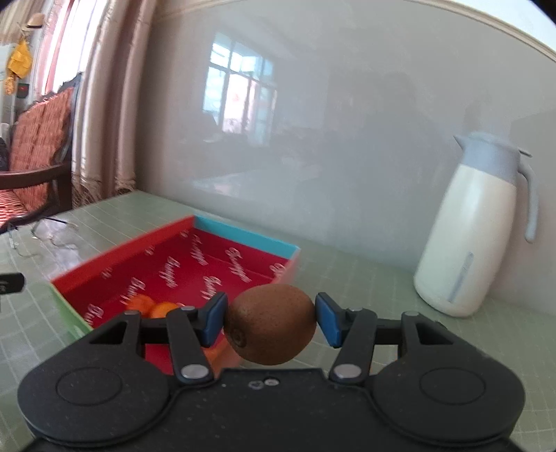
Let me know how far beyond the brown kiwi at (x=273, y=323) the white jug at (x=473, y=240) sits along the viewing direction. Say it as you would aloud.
Six inches.
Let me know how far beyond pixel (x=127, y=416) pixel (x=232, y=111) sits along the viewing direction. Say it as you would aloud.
Nineteen inches.
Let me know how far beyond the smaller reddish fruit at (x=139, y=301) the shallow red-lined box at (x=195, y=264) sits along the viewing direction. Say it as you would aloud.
Five inches.
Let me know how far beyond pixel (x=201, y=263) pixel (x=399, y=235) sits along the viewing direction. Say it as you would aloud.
Three inches.
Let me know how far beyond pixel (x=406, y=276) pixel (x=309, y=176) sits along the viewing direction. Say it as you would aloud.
Three inches.
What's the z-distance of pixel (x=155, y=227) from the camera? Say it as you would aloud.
Eighteen inches.
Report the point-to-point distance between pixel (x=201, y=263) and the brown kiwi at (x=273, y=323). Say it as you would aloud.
Eleven inches.
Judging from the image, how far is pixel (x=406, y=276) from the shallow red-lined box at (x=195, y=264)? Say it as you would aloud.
Fourteen inches.
